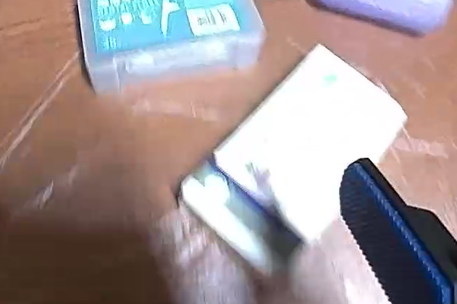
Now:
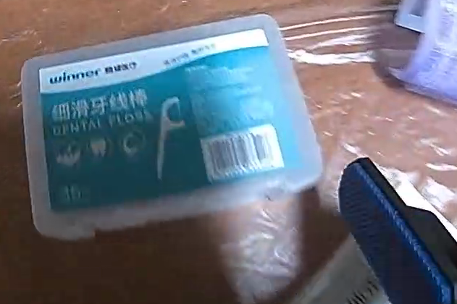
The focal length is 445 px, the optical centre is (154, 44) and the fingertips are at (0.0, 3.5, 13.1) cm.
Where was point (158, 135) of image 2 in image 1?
[162, 12]
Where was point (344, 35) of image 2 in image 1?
out of view
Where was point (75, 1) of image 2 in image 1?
out of view
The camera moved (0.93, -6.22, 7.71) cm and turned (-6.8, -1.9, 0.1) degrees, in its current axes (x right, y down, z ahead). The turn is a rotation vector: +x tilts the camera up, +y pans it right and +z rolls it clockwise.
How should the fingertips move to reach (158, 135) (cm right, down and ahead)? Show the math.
In image 1: (162, 12)
Lens distortion: small
Without the rotation = (162, 12) rotated by (6.8, 1.9, -0.1) degrees = (177, -42)
Shift in y = -42 - 135 = -177 px
Pixels from centre = -42 - 44 = -86 px
Depth = (focal length × move down - pixels from centre × move ahead) / shift = (445 × (-6.22) - (-86) × 7.71) / (-177) = (-2767.9 - (-663.06)) / (-177) = -2104.84 / (-177) = 11.9 cm
Right of the camera = (x - centre x) × depth / focal length = (158 - 154) × 11.9 / 445 = 0.1 cm
Down from the camera = (y - centre y) × depth / focal length = (135 - 44) × 11.9 / 445 = 2.4 cm
From the fingertips = (right, down, depth) - fingertips = (0.1, 2.4, 11.9) - (0.0, 3.5, 13.1) = (0.1, -1.1, -1.2) cm
Is that point where the fingertips would close? maybe
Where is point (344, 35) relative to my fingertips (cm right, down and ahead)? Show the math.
In image 1: out of view, so can't triangulate
Depth by eye ≈ 15.6 cm
Right of the camera ≈ 7.1 cm
Down from the camera ≈ -0.4 cm
From the fingertips = (right, down, depth) - fingertips = (7.1, -0.4, 15.6) - (0.0, 3.5, 13.1) = (7.1, -3.9, 2.5) cm
Is that point where the fingertips would close? no
